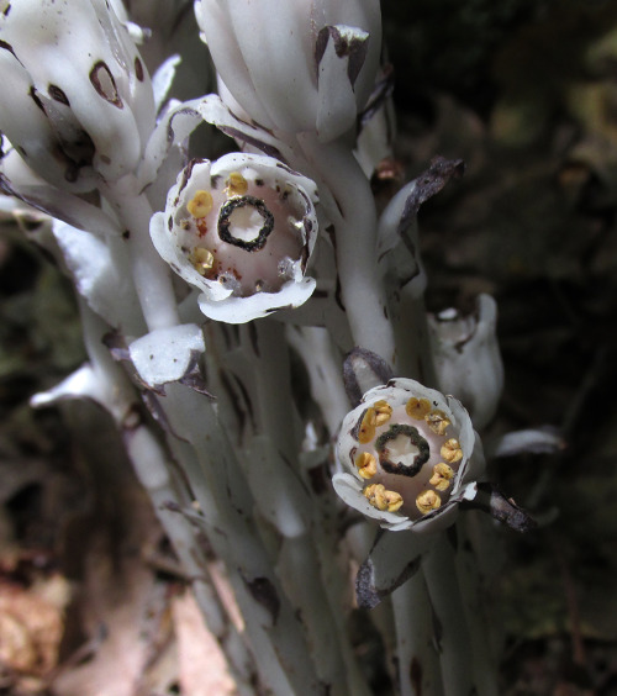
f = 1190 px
i need the depth for the yellow anther at pixel (383,497)
A. 0.089 m B. 0.053 m
A
Is the pale gray stem at pixel (164,496) nearer to the camera than the ring-shaped stigma at pixel (414,442), or the other way round?
A. the pale gray stem B. the ring-shaped stigma
B
Next, the distance between the pale gray stem at pixel (164,496) and the yellow anther at pixel (383,497).
A. 0.038 m B. 0.009 m C. 0.019 m
A
So how far is the flower center disc at pixel (244,222) from the ring-shaped stigma at pixel (414,442)?
A. 0.083 m B. 0.021 m C. 0.042 m D. 0.011 m
B
